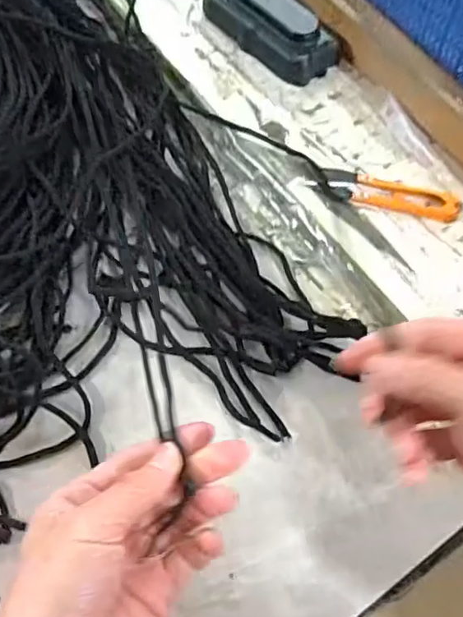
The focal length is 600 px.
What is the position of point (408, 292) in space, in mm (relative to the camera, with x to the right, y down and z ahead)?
(110, -9, 374)

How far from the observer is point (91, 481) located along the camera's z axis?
10.44 inches

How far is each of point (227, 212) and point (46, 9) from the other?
0.22m

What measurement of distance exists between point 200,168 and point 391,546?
267 millimetres

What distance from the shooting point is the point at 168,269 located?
1.237 ft

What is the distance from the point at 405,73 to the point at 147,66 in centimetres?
119.1

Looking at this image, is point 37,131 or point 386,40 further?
point 386,40

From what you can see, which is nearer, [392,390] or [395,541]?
[392,390]

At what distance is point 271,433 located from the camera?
1.104ft

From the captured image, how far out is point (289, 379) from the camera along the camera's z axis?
0.35 meters

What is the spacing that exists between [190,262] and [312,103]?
15.5 centimetres

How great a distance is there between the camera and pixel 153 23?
1.540 feet

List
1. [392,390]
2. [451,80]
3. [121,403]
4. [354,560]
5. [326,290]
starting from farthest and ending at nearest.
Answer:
1. [451,80]
2. [326,290]
3. [121,403]
4. [354,560]
5. [392,390]

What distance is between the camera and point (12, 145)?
15.81 inches

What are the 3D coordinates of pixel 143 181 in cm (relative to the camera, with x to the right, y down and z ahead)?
(-5.9, -8.4, 40.8)

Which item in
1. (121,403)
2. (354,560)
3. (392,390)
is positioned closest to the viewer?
(392,390)

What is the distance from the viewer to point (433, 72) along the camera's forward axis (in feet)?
4.75

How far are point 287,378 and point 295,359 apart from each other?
1.3 cm

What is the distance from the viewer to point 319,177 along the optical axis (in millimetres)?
400

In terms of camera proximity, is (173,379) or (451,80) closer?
(173,379)

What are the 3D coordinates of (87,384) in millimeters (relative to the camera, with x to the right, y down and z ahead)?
(-85, 45, 349)

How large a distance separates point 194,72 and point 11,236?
184 millimetres

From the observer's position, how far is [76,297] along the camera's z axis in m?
0.37
